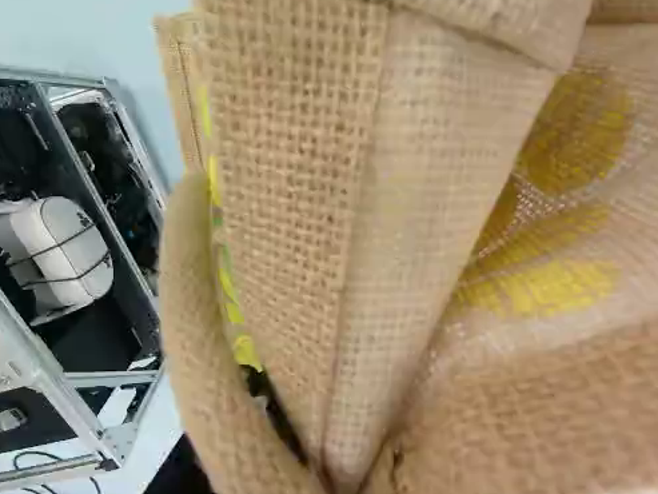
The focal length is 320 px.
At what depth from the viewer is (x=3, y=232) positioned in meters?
0.415

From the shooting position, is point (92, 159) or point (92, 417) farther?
point (92, 159)

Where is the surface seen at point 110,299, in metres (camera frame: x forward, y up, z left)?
(0.584, -0.098, 0.406)

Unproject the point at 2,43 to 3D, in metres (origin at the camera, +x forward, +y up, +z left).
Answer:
(0.660, 0.453, 0.728)

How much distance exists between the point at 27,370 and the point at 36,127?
35.9 centimetres

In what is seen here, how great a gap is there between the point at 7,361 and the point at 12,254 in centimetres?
15.2

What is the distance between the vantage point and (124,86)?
2.382ft

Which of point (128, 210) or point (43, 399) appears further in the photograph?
point (128, 210)

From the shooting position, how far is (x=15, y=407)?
0.426 m

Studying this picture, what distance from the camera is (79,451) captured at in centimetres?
45.0

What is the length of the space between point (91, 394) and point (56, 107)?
573 mm

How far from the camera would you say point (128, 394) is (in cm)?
51.5

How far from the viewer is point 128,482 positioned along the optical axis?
1229 mm

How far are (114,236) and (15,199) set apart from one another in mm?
143

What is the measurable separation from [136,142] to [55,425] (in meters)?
0.575

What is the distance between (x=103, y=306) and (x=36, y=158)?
0.868 feet

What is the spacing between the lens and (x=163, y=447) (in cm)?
117.4

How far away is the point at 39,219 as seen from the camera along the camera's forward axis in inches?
16.43

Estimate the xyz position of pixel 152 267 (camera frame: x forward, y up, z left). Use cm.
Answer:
(75.8, -4.9, 42.2)

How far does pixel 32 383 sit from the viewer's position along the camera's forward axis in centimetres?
37.0

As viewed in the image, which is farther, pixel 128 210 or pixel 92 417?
pixel 128 210
